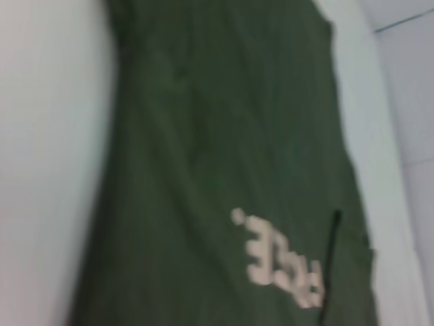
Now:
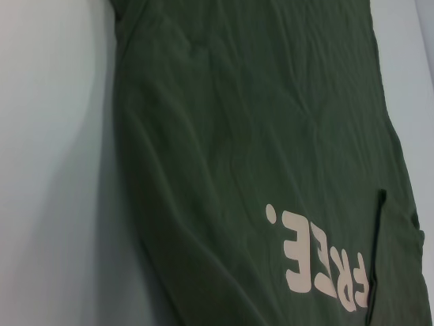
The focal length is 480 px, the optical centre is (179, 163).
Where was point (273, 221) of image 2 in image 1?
[240, 223]
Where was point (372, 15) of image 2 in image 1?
[335, 58]
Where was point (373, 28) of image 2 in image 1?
[335, 68]
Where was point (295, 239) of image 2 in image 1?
[259, 239]
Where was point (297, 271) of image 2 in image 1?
[259, 267]
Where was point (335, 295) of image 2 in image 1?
[292, 292]
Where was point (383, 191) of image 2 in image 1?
[339, 212]
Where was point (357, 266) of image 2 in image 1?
[314, 271]
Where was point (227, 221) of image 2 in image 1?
[201, 216]
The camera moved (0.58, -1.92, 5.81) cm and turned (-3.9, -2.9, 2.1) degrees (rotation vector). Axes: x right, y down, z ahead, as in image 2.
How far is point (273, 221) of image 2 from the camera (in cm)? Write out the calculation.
Same point in image 1: (240, 223)
Lens distortion: small
Corrected for the turn = (240, 223) rotated by (3.9, 2.9, -2.1) degrees = (266, 188)
Disparity in y = 188 - 221 = -33 px
Pixels from centre = 188 - 163 = 25 px
Depth = (focal length * move down - pixels from centre * move ahead) / disparity = (480 * (-1.92) - 25 * 5.81) / (-33) = (-921.6 - 145.25) / (-33) = -1066.85 / (-33) = 32.3 cm
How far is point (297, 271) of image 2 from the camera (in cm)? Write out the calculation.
Same point in image 1: (259, 267)
Lens distortion: small
Corrected for the turn = (259, 267) rotated by (3.9, 2.9, -2.1) degrees = (286, 231)
Disparity in y = 231 - 271 = -40 px
Pixels from centre = 231 - 163 = 68 px
Depth = (focal length * move down - pixels from centre * move ahead) / disparity = (480 * (-1.92) - 68 * 5.81) / (-40) = (-921.6 - 395.08) / (-40) = -1316.68 / (-40) = 32.9 cm
